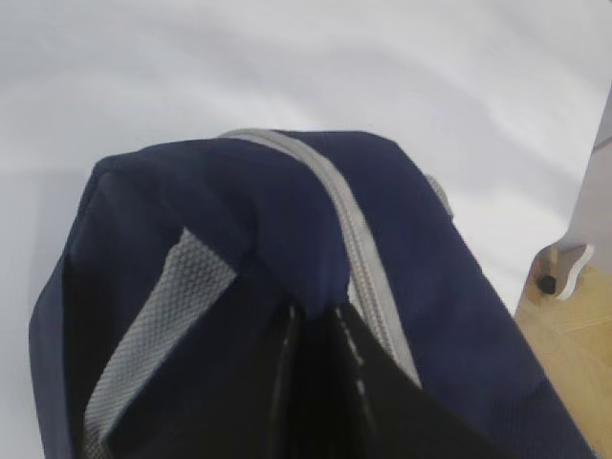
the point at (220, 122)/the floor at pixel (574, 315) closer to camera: The point at (220, 122).
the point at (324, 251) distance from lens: 12cm.
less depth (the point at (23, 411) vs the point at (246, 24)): The point at (23, 411).
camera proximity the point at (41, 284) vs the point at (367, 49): The point at (41, 284).
